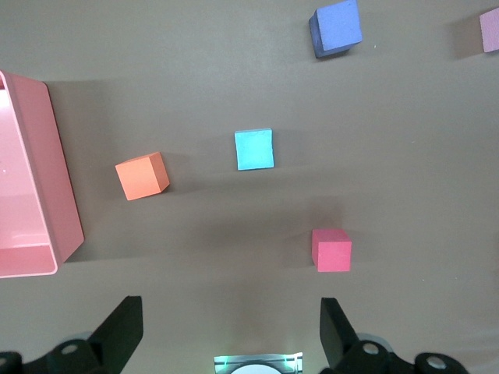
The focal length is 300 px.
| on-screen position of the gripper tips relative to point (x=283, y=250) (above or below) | below |
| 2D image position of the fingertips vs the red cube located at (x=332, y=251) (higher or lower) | lower |
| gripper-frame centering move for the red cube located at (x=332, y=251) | 15.2 cm to the right, then 7.7 cm down |
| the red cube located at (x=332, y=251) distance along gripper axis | 36.2 cm |
